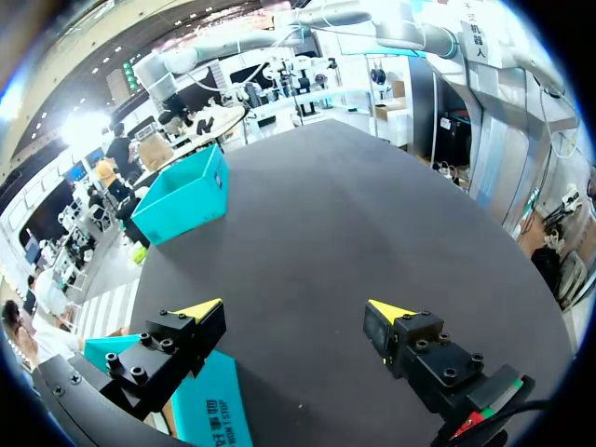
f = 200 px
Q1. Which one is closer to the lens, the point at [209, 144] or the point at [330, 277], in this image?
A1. The point at [330, 277] is in front.

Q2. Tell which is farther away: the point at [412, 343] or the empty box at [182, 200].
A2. I'd go with the empty box at [182, 200].

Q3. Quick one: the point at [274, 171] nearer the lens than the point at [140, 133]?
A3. Yes

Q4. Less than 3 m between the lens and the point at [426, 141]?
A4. Yes

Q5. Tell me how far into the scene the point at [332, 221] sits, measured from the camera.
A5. The camera is 0.437 m from the point at [332, 221].

